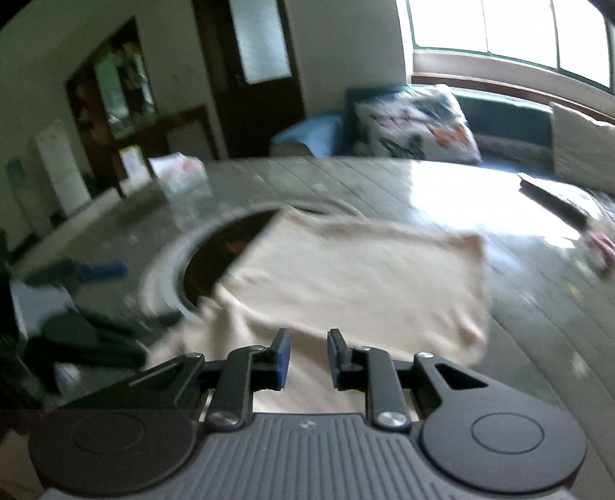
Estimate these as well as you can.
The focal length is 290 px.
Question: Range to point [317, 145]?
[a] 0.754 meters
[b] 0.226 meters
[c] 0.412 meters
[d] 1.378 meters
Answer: d

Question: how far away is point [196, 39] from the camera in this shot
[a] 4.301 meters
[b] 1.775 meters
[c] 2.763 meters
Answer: b

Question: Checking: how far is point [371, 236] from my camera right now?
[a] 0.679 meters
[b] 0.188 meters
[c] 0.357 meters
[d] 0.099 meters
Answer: c

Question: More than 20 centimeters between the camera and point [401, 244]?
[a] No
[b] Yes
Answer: b

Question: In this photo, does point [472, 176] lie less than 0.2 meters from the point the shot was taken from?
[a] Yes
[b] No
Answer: b

